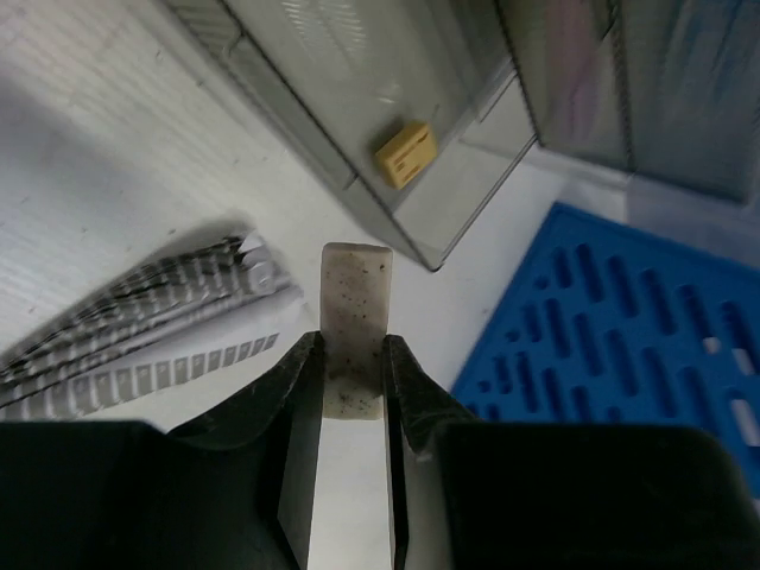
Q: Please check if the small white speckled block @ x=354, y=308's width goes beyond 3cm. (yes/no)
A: No.
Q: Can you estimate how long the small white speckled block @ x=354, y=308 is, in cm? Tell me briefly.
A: 6cm.
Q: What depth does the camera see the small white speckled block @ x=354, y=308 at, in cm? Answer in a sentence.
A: I'd say 14cm.
